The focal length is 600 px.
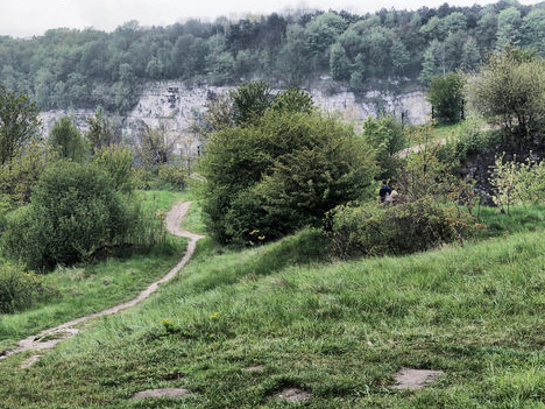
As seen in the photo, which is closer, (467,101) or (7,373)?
(7,373)

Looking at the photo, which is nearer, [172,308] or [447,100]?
[172,308]

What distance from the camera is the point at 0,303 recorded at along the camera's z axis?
14478 millimetres

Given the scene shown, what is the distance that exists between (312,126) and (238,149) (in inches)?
134

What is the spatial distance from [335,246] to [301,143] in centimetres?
678

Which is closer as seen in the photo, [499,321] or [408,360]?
[408,360]

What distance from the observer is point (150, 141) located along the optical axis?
61.4m

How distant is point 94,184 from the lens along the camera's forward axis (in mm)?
23806

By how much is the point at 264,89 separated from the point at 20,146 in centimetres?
1434

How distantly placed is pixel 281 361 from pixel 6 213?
26980mm

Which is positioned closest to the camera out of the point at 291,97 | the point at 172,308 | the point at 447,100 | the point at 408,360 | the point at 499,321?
the point at 408,360

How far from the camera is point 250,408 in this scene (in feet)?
16.7

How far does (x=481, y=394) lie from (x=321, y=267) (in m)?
7.95

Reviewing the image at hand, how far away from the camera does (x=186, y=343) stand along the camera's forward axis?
762cm

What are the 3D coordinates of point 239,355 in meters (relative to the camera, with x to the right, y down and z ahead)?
(-0.42, 1.69, 6.76)

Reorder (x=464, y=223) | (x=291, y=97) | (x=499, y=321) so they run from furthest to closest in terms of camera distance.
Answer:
(x=291, y=97), (x=464, y=223), (x=499, y=321)

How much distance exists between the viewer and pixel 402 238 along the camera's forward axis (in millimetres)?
14981

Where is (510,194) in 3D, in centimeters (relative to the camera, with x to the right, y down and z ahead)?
(1048, -48, 2941)

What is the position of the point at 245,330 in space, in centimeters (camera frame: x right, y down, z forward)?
(-41, 165, 794)

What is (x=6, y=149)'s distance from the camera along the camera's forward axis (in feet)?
102

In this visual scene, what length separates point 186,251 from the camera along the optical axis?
2557cm

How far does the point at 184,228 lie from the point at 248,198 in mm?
10976

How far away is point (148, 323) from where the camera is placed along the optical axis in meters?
9.12
